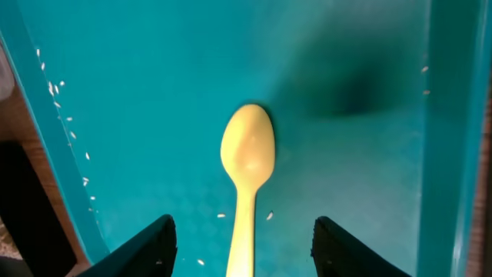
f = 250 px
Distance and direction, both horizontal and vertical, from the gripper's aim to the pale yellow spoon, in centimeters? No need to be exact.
0 cm to the right, 1 cm up
